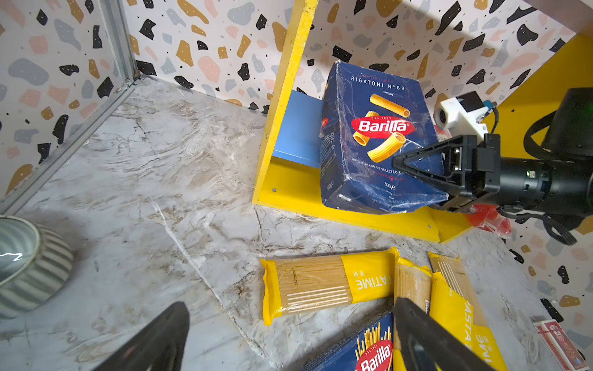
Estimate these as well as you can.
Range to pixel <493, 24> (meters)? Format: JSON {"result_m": 0.487}
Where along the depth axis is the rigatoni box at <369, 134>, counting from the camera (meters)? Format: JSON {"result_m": 0.284}
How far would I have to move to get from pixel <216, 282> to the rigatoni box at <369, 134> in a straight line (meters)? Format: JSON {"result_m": 0.308}
